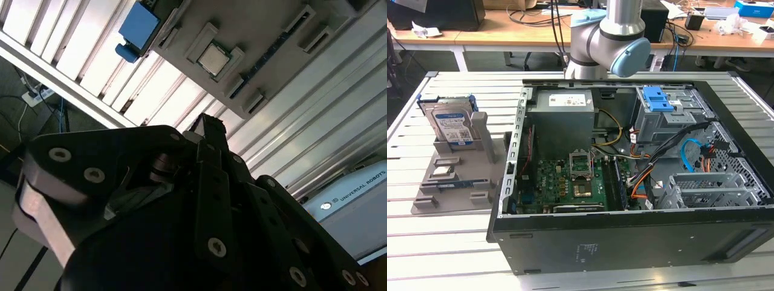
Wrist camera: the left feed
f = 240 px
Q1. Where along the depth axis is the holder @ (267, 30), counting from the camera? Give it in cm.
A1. Approximately 31.0 cm.

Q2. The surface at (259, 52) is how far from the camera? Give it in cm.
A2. Approximately 32.4 cm.

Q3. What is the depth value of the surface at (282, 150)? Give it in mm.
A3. Approximately 411 mm.

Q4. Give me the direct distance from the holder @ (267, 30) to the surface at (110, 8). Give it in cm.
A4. Approximately 20.8 cm.

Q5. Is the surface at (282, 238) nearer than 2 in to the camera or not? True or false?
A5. False.

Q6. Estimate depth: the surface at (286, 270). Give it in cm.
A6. Approximately 6.6 cm.

